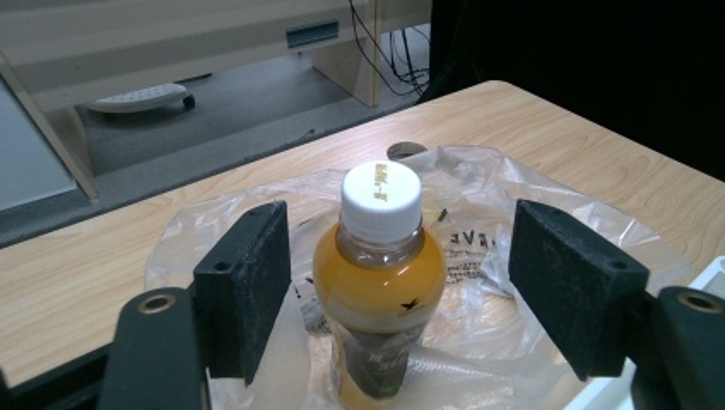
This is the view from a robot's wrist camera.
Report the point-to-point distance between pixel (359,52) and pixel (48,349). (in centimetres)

About 157 cm apart.

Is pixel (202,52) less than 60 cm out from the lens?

No.

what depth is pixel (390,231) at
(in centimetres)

Its depth is about 13 cm.

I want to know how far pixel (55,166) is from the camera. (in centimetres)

I'd say 116 cm.

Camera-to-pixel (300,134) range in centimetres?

Depth: 157 cm.

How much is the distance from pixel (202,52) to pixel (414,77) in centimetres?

I'd say 96 cm.

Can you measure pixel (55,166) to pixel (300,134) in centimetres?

Just about 84 cm.

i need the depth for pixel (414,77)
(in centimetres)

That's 177 cm.

